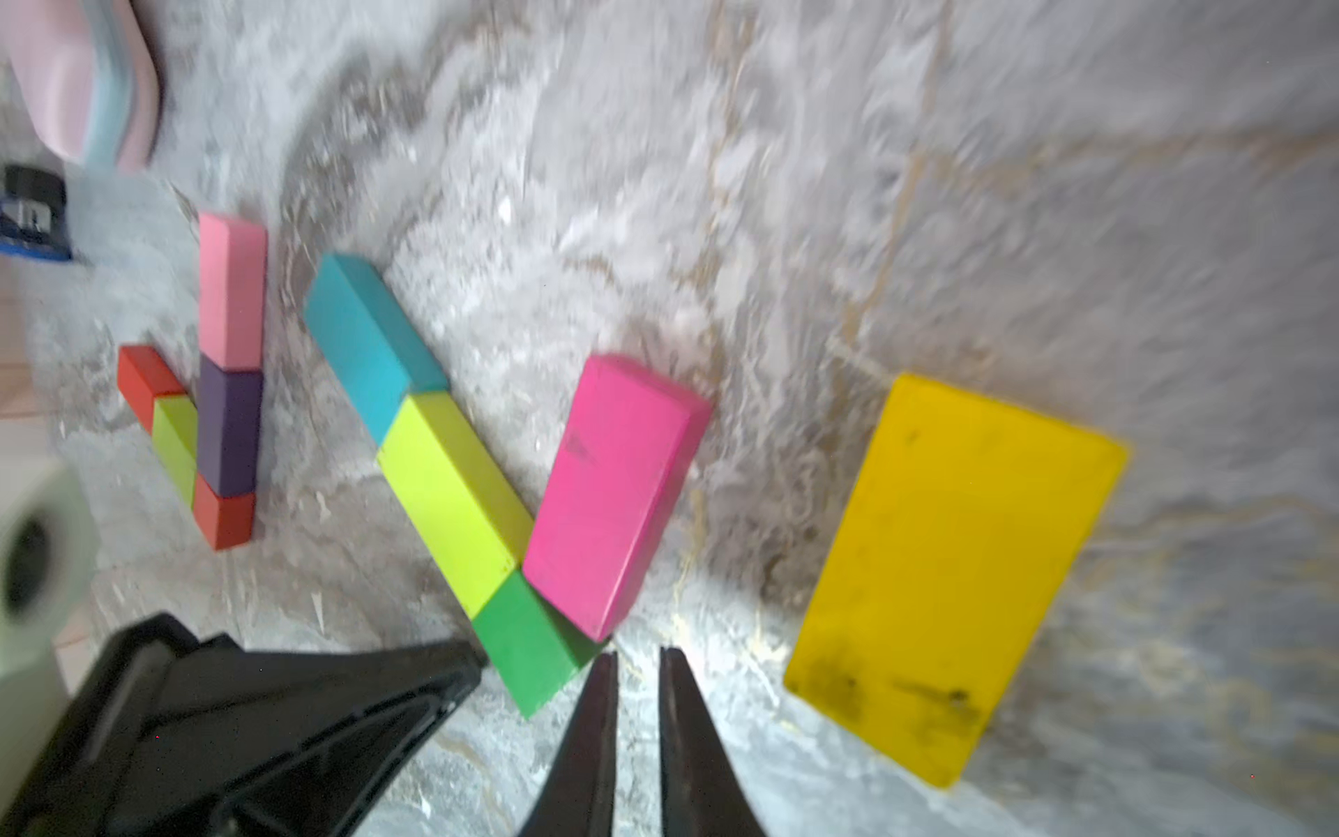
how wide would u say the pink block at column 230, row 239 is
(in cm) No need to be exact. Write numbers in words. Three centimetres.
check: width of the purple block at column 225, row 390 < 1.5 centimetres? Nope.
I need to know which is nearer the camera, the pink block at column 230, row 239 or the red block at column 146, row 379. The pink block.
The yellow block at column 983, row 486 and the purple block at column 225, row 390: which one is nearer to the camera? The yellow block.
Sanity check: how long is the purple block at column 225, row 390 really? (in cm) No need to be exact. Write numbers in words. Six centimetres.
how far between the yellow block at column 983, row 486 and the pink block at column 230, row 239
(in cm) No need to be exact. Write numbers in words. Twenty-seven centimetres.
